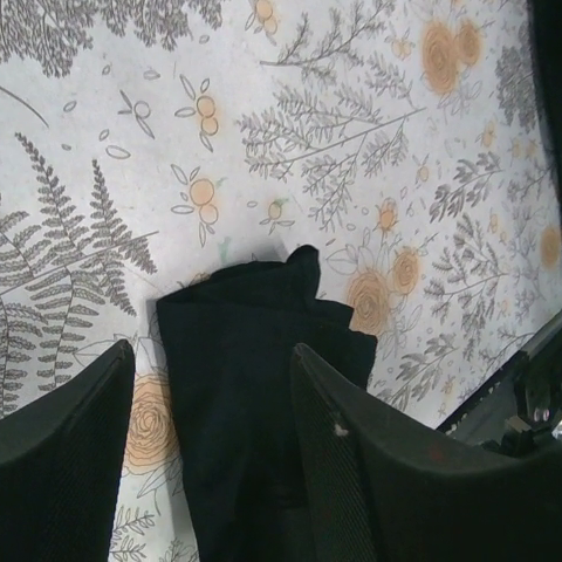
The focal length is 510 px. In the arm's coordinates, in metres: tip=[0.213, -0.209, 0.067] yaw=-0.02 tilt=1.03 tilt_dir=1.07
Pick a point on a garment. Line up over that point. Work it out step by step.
Garment: at (238, 319)
Going straight down, the gripper lands at: (121, 332)
Offset right in the image ≈ 0.052 m
Offset up in the image ≈ 0.003 m
Image right, in the arm's axes = (cos(yaw), sin(yaw)) = (cos(-0.02), sin(-0.02)) = (1.000, -0.020)
Image up, in the arm's axes = (-sin(yaw), cos(yaw)) = (0.020, 1.000)
Move = offset right × image right + offset up × image up = 0.052 × (1.000, -0.020) + 0.003 × (0.020, 1.000) = (0.052, 0.002) m
Target = tip + move = (0.213, -0.209) + (0.052, 0.002) = (0.265, -0.207) m
Length of the move = √(0.052² + 0.002²) = 0.052 m
Already lined up (within 0.02 m)? 0.052 ≥ 0.02, so no
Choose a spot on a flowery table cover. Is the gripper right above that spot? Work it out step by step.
Flowery table cover: at (6, 163)
Going straight down, the gripper lands at: (121, 332)
Offset right in the image ≈ -0.043 m
Offset up in the image ≈ 0.059 m
Image right, in the arm's axes = (cos(yaw), sin(yaw)) = (cos(-0.02), sin(-0.02)) = (1.000, -0.020)
Image up, in the arm's axes = (-sin(yaw), cos(yaw)) = (0.020, 1.000)
Move = offset right × image right + offset up × image up = -0.043 × (1.000, -0.020) + 0.059 × (0.020, 1.000) = (-0.042, 0.060) m
Target = tip + move = (0.213, -0.209) + (-0.042, 0.060) = (0.171, -0.149) m
Length of the move = √((-0.042)² + 0.060²) = 0.073 m
Lined up (within 0.02 m)? 0.073 ≥ 0.02, so no
